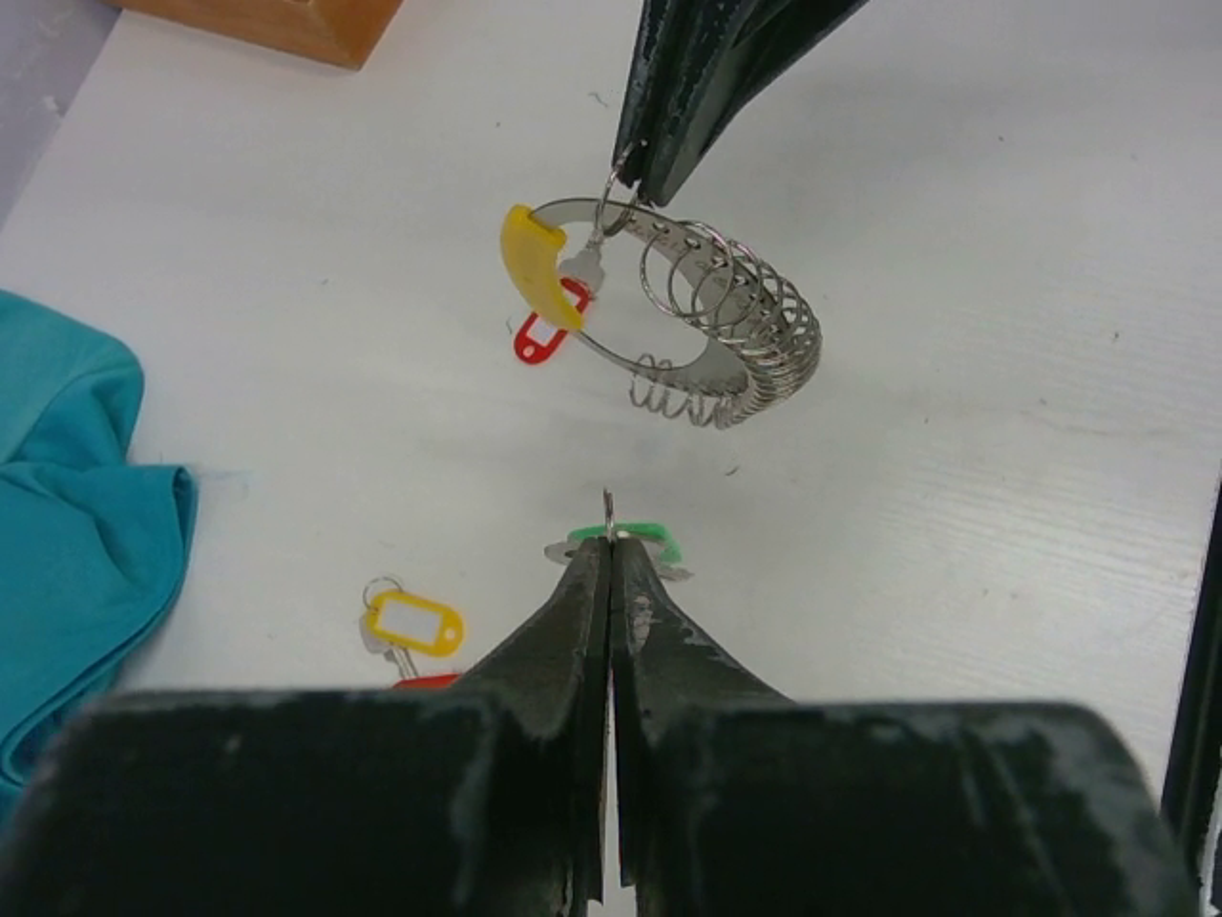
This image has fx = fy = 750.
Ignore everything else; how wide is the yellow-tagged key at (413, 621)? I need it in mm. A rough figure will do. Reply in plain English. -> I'd estimate 22 millimetres.
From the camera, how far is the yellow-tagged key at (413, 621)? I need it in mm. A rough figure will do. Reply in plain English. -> 337 millimetres from the camera.
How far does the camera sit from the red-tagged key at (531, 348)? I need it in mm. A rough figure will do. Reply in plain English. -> The camera is 364 millimetres from the red-tagged key at (531, 348).
